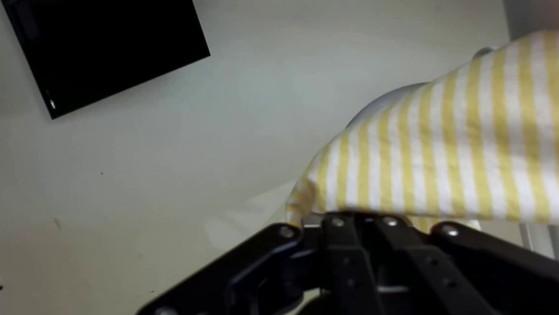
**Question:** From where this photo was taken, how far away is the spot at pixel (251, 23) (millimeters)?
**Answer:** 1392 mm

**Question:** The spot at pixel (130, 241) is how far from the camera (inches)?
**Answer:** 62.7 in

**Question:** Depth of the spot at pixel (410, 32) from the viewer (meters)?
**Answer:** 1.407 m

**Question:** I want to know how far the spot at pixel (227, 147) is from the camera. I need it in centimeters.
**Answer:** 149.6 cm

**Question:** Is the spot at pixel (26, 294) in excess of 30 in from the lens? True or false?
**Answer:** true

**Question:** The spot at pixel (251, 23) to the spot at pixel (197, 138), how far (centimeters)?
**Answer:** 49.8 cm

